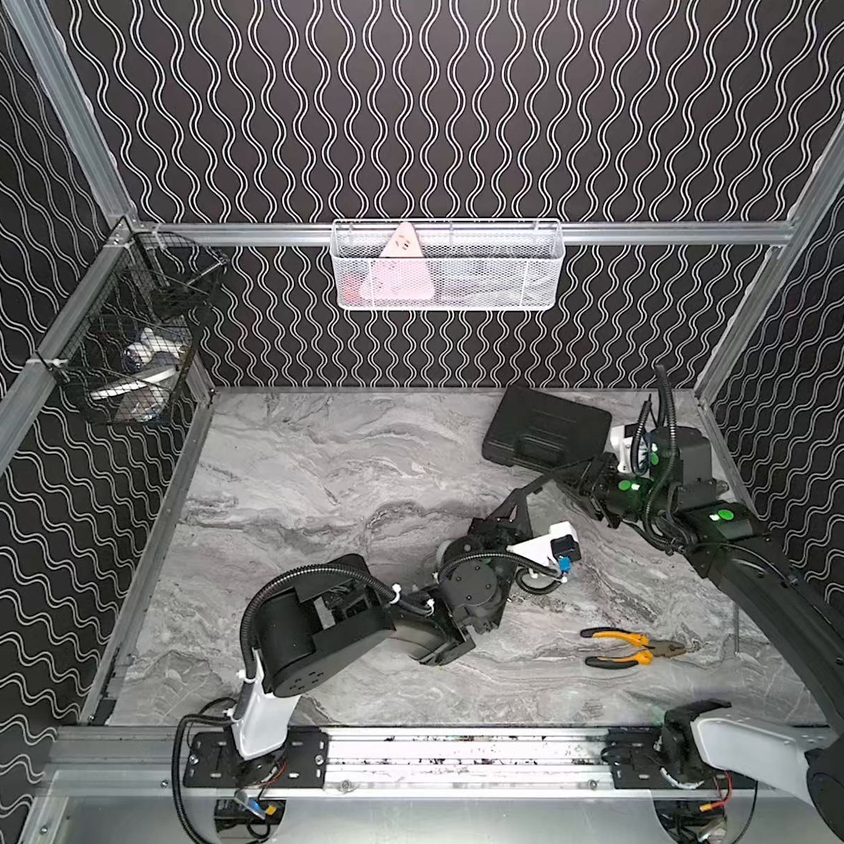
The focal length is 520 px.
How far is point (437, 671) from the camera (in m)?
0.839
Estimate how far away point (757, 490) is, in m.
1.080
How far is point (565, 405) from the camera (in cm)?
114.9
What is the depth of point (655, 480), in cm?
63.5
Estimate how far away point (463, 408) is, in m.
1.202
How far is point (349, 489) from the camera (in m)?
1.063
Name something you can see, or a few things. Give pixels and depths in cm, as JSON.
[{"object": "yellow-handled pliers", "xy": [649, 647], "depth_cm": 86.3}, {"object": "black plastic tool case", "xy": [529, 429], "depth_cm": 109.0}]
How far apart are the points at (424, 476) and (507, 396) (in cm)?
25.7
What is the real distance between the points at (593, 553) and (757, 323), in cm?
59.6
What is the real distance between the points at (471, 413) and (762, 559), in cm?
74.0
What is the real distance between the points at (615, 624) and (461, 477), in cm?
39.4
